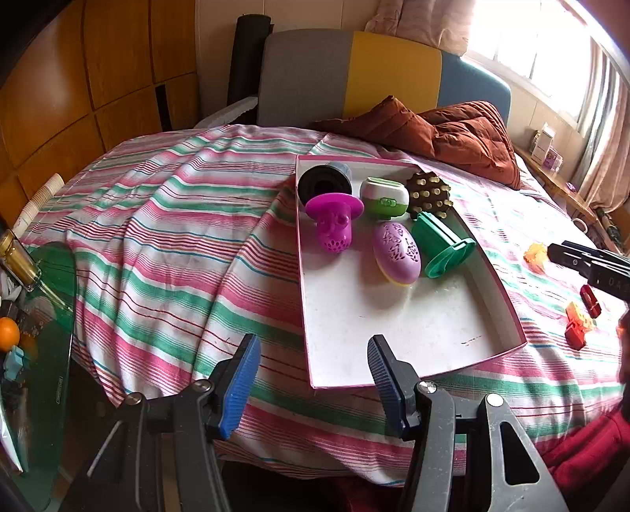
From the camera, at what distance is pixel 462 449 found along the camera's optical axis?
0.122 m

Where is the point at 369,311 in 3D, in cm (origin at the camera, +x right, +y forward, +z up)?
(4.7, 19.3, -3.0)

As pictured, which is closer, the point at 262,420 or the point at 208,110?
the point at 262,420

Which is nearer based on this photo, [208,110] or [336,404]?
[336,404]

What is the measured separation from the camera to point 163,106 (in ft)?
2.578

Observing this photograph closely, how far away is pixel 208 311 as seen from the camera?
7.36 inches

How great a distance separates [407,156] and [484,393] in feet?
1.351

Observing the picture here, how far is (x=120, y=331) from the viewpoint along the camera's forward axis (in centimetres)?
15.9

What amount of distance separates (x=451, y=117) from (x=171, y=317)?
80.9 cm

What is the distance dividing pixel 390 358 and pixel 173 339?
165 mm

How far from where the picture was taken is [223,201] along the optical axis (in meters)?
0.288

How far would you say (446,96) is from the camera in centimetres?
67.3

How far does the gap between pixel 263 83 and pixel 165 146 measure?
0.641 m

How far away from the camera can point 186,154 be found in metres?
0.391

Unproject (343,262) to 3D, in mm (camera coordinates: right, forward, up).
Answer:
(29, 225, 12)

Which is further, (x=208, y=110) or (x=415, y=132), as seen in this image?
(x=208, y=110)

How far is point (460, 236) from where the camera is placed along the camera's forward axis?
240mm

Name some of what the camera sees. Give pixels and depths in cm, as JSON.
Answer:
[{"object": "bedspread", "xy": [158, 252], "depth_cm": 23.1}]
